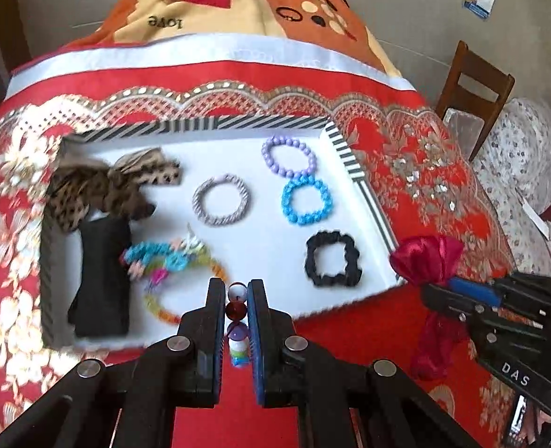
Checking: how far is the red tablecloth located at x=261, y=433 from the point at x=154, y=97? A rough figure will do.
~37 cm
Camera distance of the red tablecloth located at x=261, y=433? A rough figure will do.
~19 cm
nearer the camera? the point at x=283, y=45 or the point at x=80, y=98
The point at x=80, y=98
Tell me the distance from the viewpoint to the point at x=74, y=107. A rough figure will do.
~27 cm
Distance of the tray located at x=360, y=176 from the lens? A rough figure will do.
~32 cm
How far off is the point at x=44, y=83 from whoever took this picture? A rough figure will do.
~26 cm
Depth of the point at x=474, y=198 from the viewer? A rough figure will do.
~43 cm
